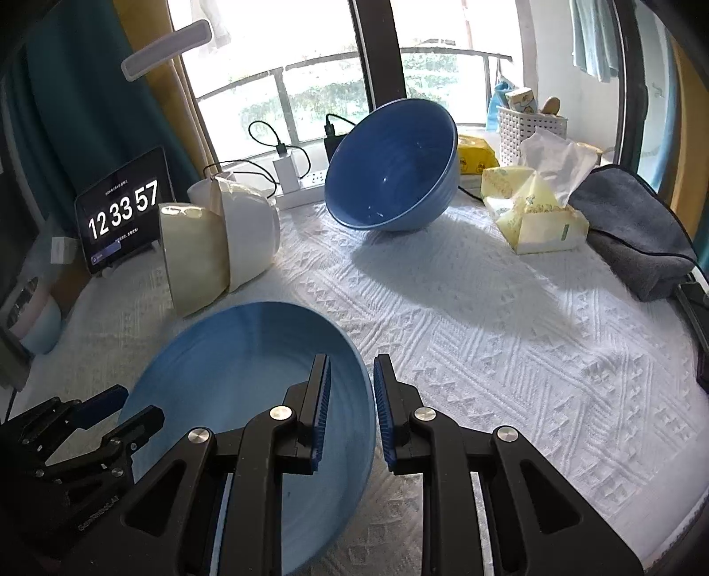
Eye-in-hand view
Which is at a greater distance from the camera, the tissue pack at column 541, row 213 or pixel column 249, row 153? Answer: pixel column 249, row 153
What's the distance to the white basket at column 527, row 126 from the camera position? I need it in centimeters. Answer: 28.6
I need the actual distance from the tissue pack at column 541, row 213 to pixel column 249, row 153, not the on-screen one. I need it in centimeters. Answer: 207.3
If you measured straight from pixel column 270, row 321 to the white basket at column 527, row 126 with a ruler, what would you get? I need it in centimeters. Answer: 42.5
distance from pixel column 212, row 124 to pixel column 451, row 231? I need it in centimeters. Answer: 204.9
